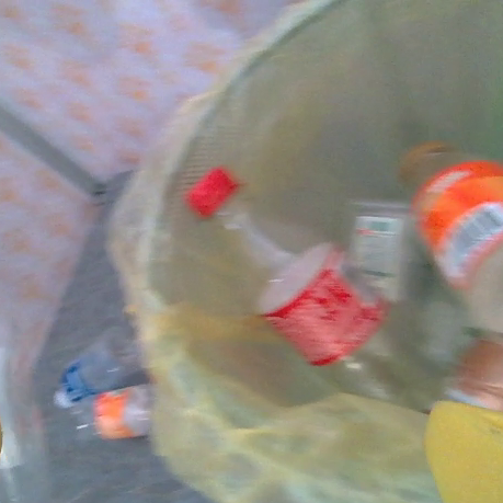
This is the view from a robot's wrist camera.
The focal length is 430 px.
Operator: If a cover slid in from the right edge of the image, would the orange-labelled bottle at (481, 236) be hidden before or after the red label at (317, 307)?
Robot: before
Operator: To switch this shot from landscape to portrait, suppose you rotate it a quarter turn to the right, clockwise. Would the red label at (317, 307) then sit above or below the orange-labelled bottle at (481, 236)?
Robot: above
